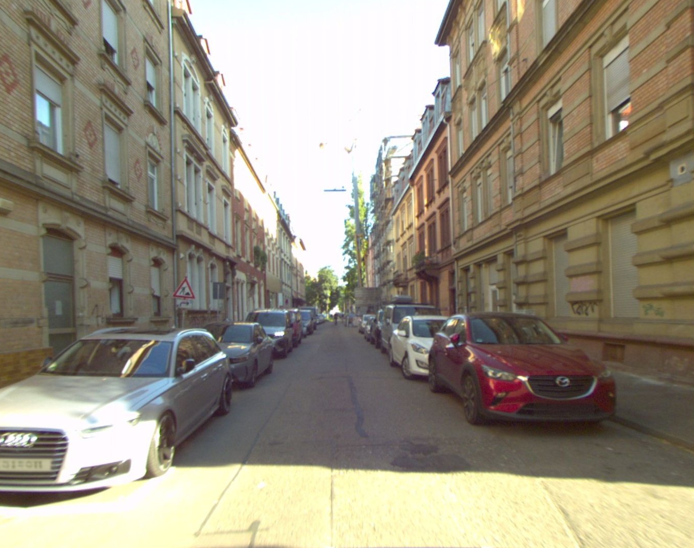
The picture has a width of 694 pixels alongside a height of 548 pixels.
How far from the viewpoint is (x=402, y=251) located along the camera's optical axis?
42.7 meters

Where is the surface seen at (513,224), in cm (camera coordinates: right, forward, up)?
(531, 1548, 150)

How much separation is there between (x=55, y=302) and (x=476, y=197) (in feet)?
55.8

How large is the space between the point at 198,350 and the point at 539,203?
11101 mm

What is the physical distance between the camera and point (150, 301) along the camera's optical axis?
47.0ft

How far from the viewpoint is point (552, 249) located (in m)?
13.9

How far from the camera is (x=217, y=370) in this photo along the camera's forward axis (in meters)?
7.03

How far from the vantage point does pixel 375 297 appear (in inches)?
2184

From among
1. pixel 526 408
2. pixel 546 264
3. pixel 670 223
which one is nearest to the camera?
pixel 526 408

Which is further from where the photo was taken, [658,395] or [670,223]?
[670,223]

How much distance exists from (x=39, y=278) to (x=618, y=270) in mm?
12219

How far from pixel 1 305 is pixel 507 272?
15.3m

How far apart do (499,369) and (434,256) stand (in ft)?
77.7

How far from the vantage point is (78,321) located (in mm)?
10250

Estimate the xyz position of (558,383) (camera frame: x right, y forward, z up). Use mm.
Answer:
(2455, 5478, -1292)

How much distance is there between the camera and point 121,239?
12.3 m

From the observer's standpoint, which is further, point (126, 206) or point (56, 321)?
point (126, 206)

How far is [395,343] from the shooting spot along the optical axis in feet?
40.9

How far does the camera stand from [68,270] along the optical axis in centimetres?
1023

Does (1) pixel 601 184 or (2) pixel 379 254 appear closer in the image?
(1) pixel 601 184

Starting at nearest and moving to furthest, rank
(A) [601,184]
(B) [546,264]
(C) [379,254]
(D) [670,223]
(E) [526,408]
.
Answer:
(E) [526,408], (D) [670,223], (A) [601,184], (B) [546,264], (C) [379,254]

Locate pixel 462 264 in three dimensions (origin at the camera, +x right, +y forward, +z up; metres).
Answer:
(5.55, 23.21, 0.37)

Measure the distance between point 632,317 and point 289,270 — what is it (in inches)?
2039
